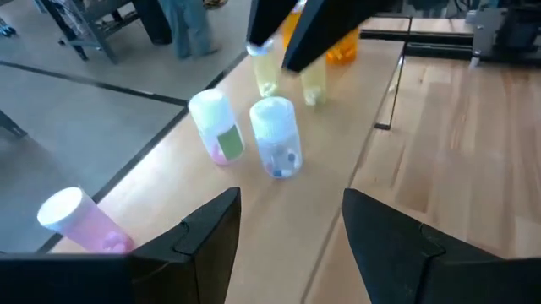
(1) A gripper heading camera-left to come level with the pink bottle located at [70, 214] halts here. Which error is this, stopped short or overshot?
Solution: stopped short
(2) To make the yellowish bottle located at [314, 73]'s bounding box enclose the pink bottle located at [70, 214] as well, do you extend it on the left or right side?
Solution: left
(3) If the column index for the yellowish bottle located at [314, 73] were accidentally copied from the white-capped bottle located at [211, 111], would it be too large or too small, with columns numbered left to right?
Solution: too small
